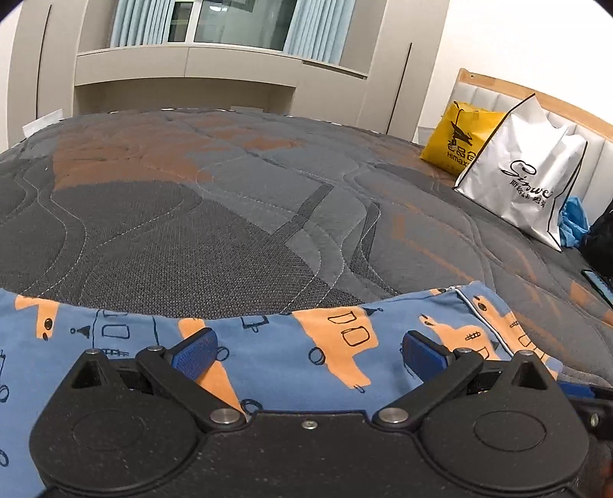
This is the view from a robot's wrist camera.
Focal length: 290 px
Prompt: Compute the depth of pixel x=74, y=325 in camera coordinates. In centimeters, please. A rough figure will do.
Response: 11 cm

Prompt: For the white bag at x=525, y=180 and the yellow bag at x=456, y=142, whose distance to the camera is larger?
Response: the yellow bag

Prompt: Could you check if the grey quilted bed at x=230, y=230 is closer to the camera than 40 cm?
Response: yes

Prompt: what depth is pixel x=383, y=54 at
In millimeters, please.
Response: 1448 mm

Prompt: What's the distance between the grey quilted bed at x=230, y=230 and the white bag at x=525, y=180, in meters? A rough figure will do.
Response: 0.63 m

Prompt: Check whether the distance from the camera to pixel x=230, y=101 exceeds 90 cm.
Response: yes

